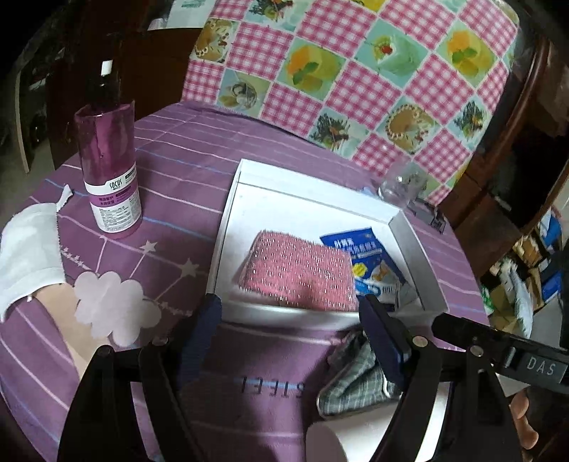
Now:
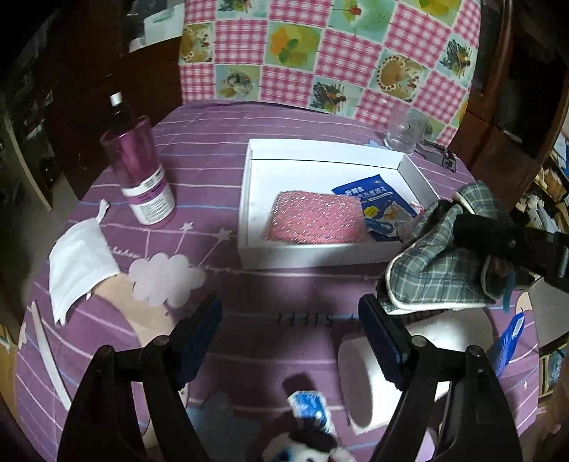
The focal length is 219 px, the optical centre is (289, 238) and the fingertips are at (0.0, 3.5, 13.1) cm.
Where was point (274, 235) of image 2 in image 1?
[251, 285]
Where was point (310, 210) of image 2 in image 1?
[297, 262]
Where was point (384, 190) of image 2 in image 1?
[375, 246]
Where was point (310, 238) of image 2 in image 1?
[293, 298]
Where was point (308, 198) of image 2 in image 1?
[296, 246]
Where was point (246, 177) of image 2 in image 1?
[229, 203]
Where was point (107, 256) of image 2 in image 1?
[56, 257]
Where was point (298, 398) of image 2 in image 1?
out of view
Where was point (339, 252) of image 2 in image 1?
[322, 319]
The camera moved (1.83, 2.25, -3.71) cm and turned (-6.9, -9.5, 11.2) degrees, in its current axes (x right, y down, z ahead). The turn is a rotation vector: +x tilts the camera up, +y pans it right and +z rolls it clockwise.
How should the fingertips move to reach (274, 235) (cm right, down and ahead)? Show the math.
Same point in image 1: (251, 285)
Lens distortion: too large to triangulate
Depth ~ 21.2 cm
Right of the camera = (x - centre x) * depth / focal length = (274 - 289) * 21.2 / 219 = -1.5 cm
Down from the camera = (y - centre y) * depth / focal length = (235 - 238) * 21.2 / 219 = -0.3 cm
From the fingertips = (right, down, depth) - fingertips = (-1.5, -0.3, 21.2) - (0.0, 3.5, 13.1) = (-1.5, -3.8, 8.1) cm
Between the fingers? no
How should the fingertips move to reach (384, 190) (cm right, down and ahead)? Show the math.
Same point in image 1: (375, 246)
Lens distortion: too large to triangulate
Depth ~ 30.0 cm
Right of the camera ~ 14.3 cm
Down from the camera ~ -7.2 cm
From the fingertips = (right, down, depth) - fingertips = (14.3, -7.2, 30.0) - (0.0, 3.5, 13.1) = (14.3, -10.7, 16.9) cm
Between the fingers? no
